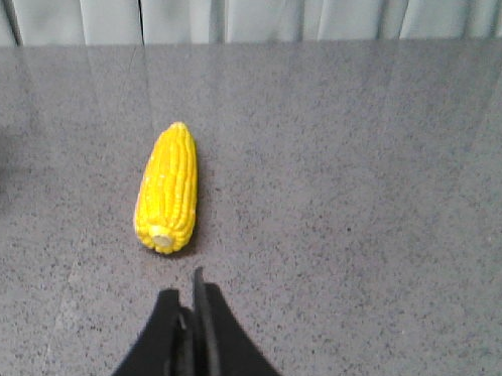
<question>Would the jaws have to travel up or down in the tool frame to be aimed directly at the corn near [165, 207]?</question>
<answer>down</answer>
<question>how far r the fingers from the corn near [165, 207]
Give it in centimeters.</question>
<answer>29.0 cm</answer>
